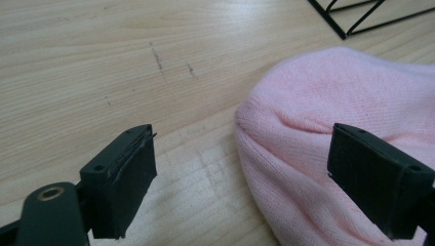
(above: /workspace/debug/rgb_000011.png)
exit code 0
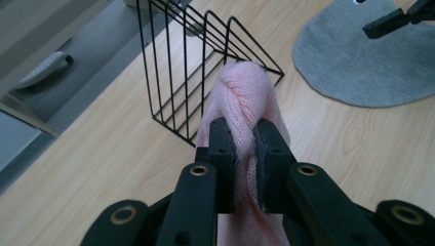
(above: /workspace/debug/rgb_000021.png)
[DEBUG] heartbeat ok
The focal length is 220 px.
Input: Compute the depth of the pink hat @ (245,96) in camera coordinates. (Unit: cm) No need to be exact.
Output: 10 centimetres
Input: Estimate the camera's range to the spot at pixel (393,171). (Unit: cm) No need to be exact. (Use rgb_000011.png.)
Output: 6 centimetres
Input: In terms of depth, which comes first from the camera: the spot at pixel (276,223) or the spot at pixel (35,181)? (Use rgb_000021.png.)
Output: The spot at pixel (276,223)
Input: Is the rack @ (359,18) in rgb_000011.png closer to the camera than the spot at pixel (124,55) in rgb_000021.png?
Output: Yes
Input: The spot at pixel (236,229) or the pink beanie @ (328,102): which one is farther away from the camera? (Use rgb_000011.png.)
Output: The pink beanie @ (328,102)
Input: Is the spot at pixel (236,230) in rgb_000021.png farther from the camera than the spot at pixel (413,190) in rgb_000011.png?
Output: Yes
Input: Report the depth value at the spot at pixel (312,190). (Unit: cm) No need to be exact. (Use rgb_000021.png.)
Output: 6 centimetres
